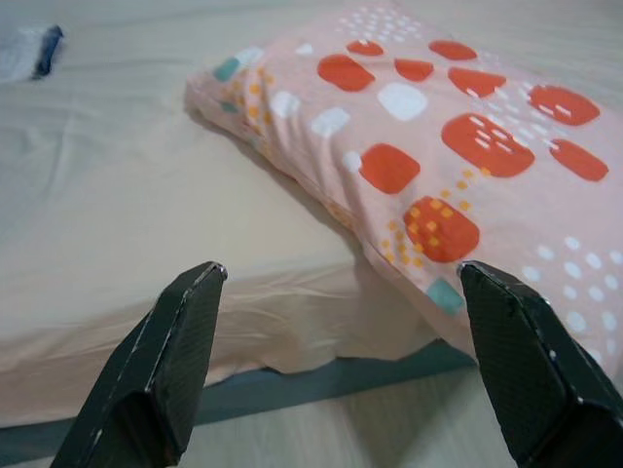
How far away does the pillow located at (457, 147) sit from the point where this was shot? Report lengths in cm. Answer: 40.1 cm
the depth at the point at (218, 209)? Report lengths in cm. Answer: 51.1 cm
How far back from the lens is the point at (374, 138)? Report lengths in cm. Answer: 42.7 cm
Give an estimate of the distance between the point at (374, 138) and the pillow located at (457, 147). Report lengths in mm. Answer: 85 mm
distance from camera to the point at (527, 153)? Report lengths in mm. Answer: 391 mm
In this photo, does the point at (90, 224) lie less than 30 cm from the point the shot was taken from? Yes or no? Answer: no
